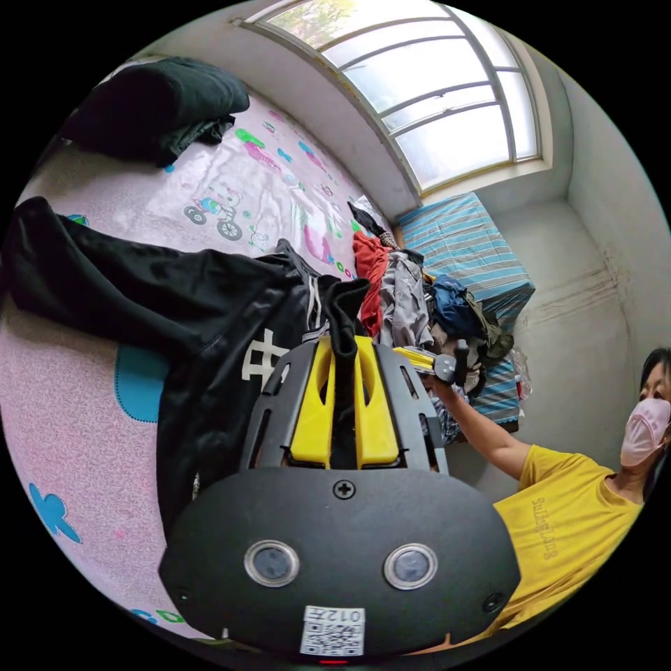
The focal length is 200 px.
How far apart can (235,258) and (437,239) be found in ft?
6.209

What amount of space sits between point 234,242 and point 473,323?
3.756ft

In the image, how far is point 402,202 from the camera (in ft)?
5.614

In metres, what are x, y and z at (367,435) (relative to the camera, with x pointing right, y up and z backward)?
(0.011, -0.035, -0.068)

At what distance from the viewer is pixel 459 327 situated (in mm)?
950

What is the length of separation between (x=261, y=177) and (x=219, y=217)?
0.286 meters

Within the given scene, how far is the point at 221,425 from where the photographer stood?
8.99 inches

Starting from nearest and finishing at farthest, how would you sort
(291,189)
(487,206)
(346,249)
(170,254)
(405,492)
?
(405,492) → (170,254) → (291,189) → (346,249) → (487,206)

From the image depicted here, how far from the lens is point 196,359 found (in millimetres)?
214

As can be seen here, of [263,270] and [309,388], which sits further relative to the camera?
[263,270]

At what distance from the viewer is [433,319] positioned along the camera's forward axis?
0.973 metres

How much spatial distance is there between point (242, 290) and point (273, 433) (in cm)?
29.0

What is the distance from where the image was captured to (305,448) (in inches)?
2.49

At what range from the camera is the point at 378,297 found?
733 millimetres

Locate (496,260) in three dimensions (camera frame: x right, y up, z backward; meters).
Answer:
(1.319, 0.671, -1.239)

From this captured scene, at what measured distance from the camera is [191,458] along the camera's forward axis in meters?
0.180

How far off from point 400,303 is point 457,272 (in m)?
1.068

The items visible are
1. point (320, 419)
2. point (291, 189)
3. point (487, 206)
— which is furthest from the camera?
point (487, 206)

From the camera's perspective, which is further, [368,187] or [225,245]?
[368,187]

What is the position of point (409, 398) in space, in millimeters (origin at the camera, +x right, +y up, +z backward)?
(31, -25, -81)

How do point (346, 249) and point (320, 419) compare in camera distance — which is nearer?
point (320, 419)

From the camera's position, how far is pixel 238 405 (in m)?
0.263

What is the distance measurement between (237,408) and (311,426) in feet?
0.798
